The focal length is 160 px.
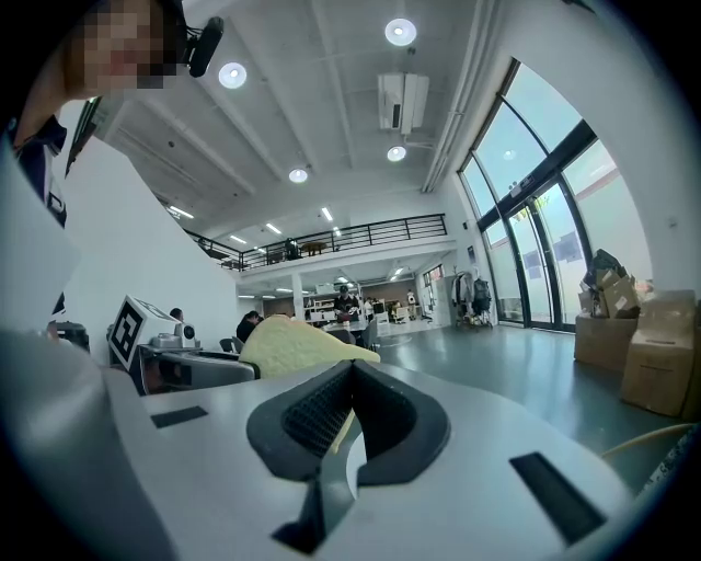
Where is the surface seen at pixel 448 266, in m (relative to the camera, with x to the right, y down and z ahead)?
(3.350, -0.475, 5.279)

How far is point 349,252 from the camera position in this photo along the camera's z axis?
4959 mm

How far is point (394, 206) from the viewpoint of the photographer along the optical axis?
5.370 m

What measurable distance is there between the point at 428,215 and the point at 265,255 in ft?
19.493

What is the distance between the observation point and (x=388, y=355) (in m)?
3.191

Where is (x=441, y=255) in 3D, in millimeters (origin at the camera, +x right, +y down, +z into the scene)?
(3336, -914, 5684)

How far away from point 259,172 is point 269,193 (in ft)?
3.146

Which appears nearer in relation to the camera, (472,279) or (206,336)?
(206,336)

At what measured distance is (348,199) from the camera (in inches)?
216.82

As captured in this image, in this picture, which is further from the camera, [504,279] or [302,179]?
[302,179]

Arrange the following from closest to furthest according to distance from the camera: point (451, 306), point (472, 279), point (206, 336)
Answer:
point (206, 336) → point (472, 279) → point (451, 306)

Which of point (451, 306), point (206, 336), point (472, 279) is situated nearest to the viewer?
point (206, 336)

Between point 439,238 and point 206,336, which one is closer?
point 206,336

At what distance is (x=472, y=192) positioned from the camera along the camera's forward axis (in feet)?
12.097

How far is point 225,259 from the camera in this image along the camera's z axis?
5579mm

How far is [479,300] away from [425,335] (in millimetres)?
1655

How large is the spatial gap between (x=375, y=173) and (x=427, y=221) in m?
2.534

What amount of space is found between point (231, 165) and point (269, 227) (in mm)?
3101

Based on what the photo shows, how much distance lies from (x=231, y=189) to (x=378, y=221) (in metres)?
5.795

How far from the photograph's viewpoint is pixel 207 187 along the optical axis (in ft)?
15.411

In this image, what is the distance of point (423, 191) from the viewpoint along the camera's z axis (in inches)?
207.45

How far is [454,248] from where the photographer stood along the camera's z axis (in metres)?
4.685

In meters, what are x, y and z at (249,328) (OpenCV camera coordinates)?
(-1.681, 0.782, 2.413)
